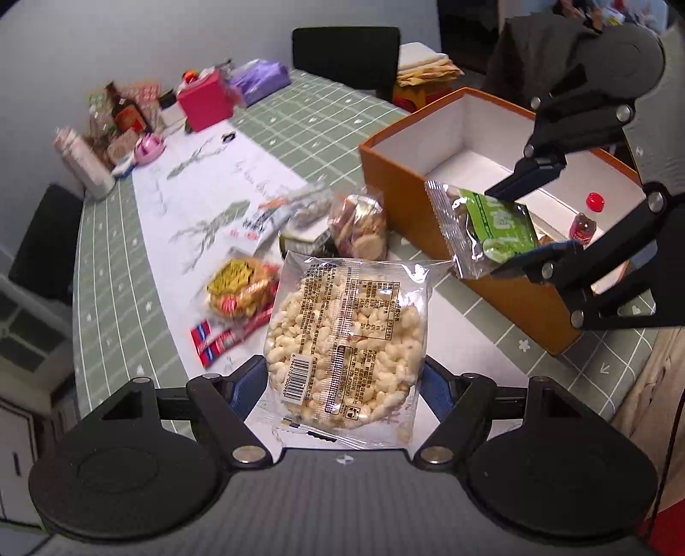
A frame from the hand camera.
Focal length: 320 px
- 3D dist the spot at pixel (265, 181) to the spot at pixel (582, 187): 49 centimetres.
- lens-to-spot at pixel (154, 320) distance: 41 centimetres.
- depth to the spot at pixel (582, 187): 32 centimetres.
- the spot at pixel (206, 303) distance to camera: 36 centimetres.
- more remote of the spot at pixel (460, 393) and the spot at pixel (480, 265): The spot at pixel (480, 265).
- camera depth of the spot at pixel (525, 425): 6 centimetres.
